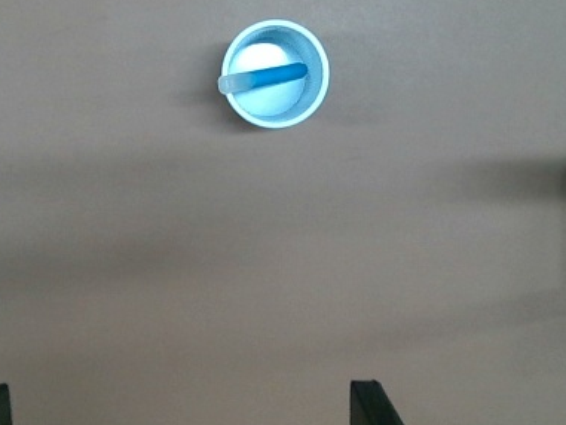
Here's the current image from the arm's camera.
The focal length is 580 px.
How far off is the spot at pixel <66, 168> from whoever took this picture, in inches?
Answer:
Roughly 22.5 in
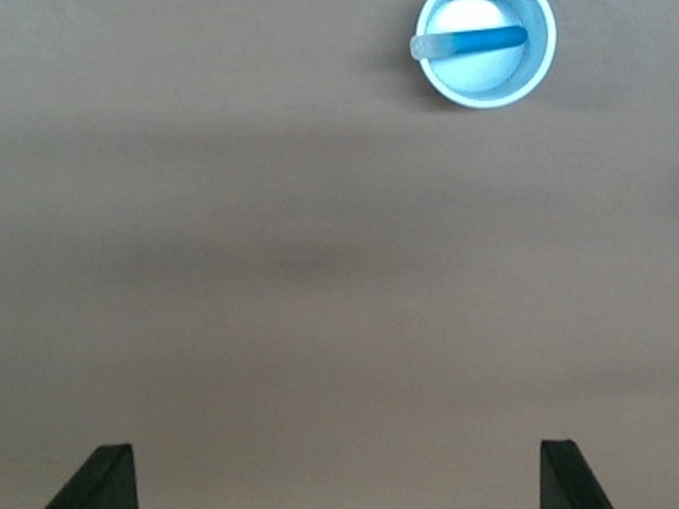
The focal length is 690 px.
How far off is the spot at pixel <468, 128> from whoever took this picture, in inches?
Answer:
Roughly 21.2 in
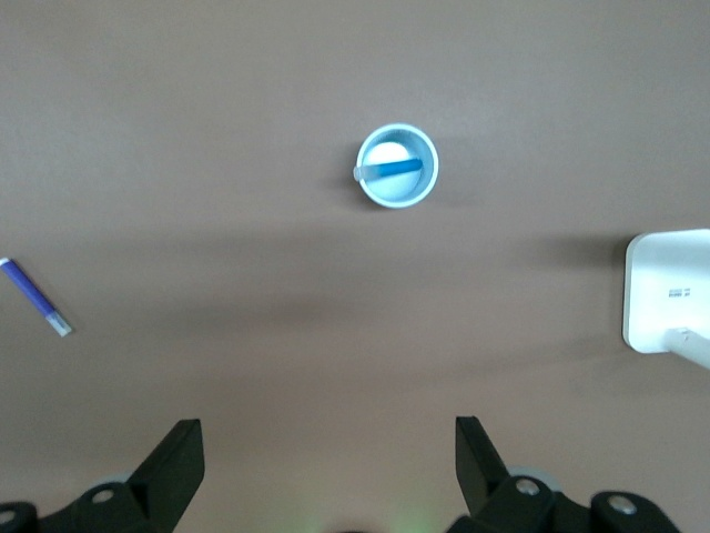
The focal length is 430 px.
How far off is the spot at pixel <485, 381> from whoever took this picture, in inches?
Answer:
Roughly 24.6 in
